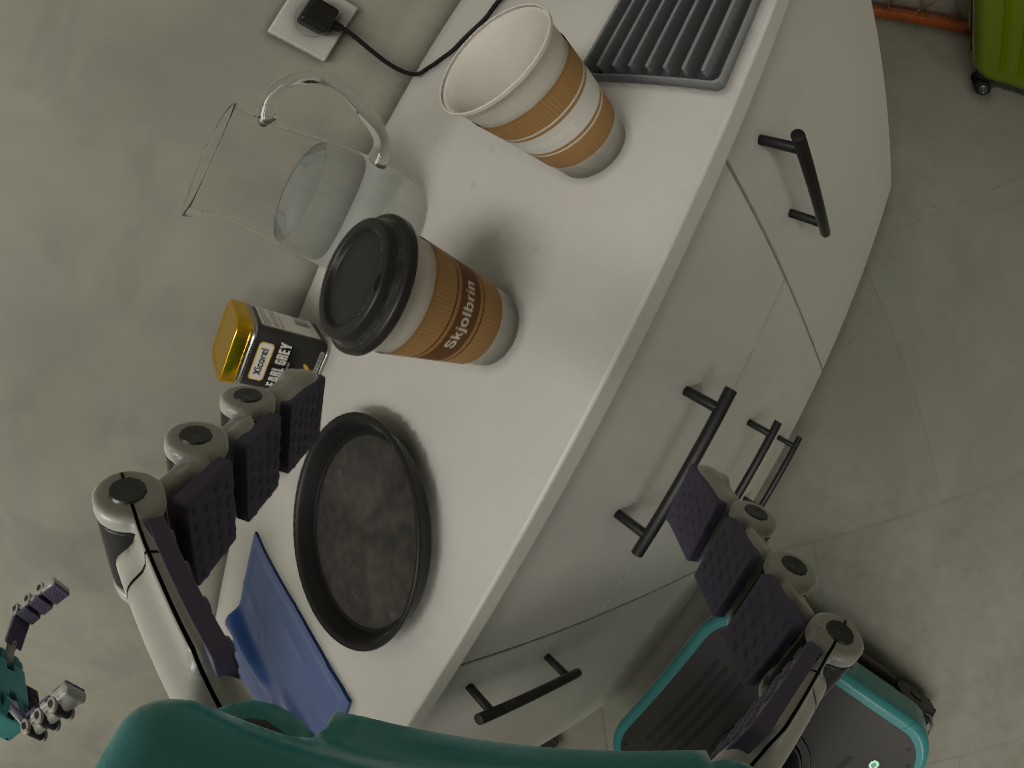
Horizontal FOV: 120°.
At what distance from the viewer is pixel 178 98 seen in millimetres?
387

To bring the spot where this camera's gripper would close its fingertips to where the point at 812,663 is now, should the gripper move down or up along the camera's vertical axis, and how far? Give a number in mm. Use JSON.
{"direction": "down", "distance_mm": 33}

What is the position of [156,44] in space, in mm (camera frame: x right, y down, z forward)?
(-384, -366, 337)

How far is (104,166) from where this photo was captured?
364 millimetres

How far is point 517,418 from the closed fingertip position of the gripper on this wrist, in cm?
18.6

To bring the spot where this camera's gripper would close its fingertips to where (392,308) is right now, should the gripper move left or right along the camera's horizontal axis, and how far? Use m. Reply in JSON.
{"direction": "left", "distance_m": 0.062}

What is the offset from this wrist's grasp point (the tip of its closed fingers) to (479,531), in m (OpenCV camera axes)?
(-0.021, 0.084, 0.190)

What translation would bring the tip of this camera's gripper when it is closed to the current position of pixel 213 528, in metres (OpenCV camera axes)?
(-0.059, 0.008, -0.064)

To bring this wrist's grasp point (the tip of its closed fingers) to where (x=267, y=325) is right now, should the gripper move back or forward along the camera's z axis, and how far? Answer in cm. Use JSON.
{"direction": "forward", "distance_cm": 32.8}

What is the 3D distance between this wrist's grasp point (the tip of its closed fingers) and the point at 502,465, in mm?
190

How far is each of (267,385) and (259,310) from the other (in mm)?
86

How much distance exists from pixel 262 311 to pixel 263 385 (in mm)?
84

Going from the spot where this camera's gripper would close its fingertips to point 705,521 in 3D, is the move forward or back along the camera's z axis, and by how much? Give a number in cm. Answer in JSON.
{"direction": "back", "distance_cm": 1.8}

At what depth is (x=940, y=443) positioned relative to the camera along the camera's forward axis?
719mm

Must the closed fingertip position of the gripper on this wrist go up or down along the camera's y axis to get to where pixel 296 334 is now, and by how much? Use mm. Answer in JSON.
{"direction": "up", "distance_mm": 76}

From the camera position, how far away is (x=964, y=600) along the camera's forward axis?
61.1 cm

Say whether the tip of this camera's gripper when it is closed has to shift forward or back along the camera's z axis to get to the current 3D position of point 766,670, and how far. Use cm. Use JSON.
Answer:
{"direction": "back", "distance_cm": 6.1}

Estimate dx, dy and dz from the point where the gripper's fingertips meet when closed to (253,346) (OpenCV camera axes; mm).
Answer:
(-269, -61, 315)

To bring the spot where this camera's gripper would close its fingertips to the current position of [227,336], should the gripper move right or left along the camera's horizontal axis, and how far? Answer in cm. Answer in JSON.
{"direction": "left", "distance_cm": 30.3}

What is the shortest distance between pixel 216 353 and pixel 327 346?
133mm
